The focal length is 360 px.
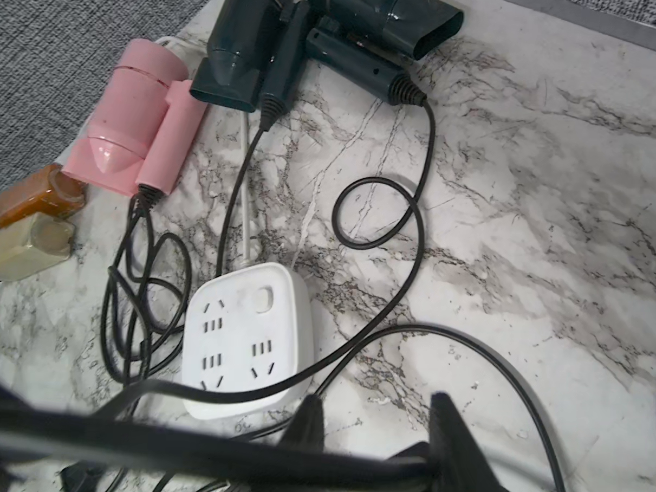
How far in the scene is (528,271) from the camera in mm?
246

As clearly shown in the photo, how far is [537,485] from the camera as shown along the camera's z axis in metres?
0.21

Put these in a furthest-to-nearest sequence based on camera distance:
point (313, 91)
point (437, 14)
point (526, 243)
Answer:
point (313, 91) → point (437, 14) → point (526, 243)

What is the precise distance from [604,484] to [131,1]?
725 millimetres

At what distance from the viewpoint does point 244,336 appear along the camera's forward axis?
292 mm

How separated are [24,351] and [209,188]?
0.797ft

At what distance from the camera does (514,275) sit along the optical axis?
9.81 inches

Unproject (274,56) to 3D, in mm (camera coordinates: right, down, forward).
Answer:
(-55, -191, 386)

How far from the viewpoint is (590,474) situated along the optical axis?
20.1 cm

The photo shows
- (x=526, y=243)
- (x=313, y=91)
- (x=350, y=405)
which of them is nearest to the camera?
(x=526, y=243)

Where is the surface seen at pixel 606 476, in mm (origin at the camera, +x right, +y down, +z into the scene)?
(159, 122, 198)

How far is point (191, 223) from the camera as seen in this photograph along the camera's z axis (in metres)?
0.40

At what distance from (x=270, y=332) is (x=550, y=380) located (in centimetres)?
19.4

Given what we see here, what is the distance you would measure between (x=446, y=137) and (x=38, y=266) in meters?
0.46

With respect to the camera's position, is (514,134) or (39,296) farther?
(39,296)

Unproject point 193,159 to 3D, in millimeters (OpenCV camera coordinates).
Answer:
(-147, -93, 425)

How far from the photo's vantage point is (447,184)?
0.29m

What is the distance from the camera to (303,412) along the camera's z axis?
93mm

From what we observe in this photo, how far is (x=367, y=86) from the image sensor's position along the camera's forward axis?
13.28 inches

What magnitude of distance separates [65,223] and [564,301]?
0.51 m

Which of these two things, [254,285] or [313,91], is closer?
[254,285]

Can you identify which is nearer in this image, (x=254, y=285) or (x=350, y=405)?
(x=350, y=405)

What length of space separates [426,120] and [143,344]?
315 millimetres
